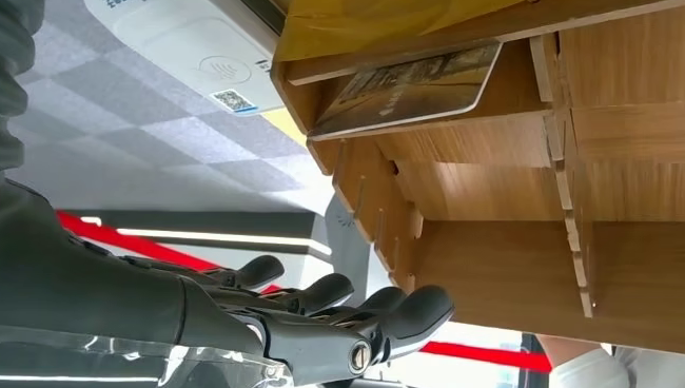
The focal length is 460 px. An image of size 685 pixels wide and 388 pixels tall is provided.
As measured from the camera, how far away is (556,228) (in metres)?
0.254

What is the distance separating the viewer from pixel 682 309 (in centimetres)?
21.0

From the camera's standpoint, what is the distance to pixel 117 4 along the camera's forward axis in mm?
219

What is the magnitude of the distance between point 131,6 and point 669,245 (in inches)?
11.36

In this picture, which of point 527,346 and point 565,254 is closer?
point 565,254

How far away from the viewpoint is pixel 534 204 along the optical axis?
25.0 centimetres

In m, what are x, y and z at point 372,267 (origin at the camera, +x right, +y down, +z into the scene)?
(0.089, 0.220, 1.378)

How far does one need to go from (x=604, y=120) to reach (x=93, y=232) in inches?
32.56

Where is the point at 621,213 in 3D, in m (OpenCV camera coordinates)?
(0.143, 0.010, 0.236)

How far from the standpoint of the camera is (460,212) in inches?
10.97

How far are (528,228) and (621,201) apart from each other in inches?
1.94

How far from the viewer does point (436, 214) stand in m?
0.288

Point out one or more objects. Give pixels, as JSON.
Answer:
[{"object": "card", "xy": [411, 86]}]

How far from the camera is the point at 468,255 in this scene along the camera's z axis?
27.3cm

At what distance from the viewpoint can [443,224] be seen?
290mm

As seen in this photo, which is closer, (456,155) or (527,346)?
(456,155)

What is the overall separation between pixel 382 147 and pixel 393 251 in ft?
0.201

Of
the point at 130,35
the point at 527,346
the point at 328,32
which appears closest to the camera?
the point at 328,32
